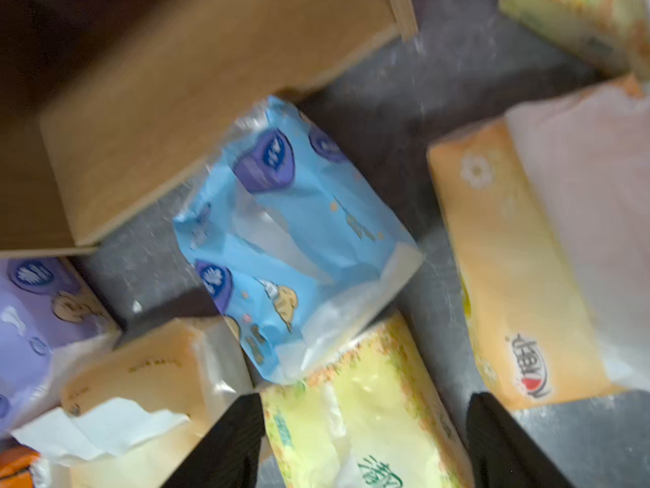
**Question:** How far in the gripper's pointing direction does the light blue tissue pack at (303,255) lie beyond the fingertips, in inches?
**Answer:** Still 3.2 inches.

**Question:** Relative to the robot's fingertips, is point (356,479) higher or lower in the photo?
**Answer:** In the photo, point (356,479) appears lower than the robot's fingertips.

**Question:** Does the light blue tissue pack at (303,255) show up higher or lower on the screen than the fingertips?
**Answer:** In the frame, the light blue tissue pack at (303,255) appears higher than the fingertips.

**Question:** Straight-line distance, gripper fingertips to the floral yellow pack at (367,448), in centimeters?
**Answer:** roughly 8.6 centimeters

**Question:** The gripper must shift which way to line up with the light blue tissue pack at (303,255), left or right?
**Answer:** I'd say left.

